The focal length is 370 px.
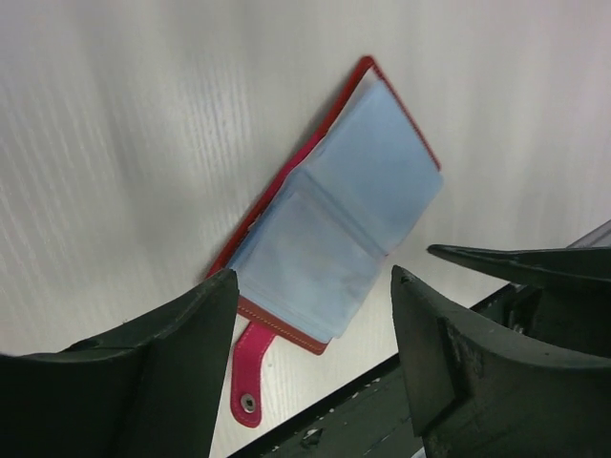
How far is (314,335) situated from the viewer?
0.235m

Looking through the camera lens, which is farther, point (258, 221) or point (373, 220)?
point (373, 220)

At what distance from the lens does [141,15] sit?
0.468ft

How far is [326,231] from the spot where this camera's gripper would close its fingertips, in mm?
68

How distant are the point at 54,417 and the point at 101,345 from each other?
23mm

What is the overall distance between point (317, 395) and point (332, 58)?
21.7 cm

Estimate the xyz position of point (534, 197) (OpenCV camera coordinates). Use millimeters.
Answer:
(224, -33, 370)

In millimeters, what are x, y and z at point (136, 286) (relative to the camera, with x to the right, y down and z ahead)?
(-80, 26, 169)

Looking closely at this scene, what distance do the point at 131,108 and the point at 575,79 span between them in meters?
0.398

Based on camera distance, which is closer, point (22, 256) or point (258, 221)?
point (22, 256)

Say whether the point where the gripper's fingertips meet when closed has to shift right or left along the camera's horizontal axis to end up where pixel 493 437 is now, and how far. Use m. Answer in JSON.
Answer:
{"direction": "right", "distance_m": 0.032}

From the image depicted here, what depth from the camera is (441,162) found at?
272mm

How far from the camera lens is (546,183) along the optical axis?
37.7 centimetres

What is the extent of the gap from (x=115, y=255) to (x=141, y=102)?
0.215ft

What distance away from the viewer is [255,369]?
0.209m

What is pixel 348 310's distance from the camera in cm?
24.2

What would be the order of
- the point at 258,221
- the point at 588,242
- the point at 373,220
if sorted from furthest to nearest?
the point at 588,242 > the point at 373,220 > the point at 258,221

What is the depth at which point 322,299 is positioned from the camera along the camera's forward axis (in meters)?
0.226

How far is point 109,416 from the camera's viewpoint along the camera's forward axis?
0.060m

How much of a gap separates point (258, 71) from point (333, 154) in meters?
0.057

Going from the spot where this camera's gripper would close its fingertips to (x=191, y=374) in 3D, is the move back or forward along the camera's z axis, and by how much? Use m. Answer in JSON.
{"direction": "back", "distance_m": 0.054}

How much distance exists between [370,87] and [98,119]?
13.9 cm

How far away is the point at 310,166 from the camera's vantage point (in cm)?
19.8

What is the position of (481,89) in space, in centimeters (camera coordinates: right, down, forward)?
(12.8, -10.5, 27.6)

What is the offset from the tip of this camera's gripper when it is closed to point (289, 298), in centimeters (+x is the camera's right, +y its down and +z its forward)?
(-1.3, 2.0, 6.3)

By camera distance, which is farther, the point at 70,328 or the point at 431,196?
the point at 431,196

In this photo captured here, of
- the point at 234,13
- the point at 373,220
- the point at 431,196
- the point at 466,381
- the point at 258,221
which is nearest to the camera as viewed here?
the point at 466,381
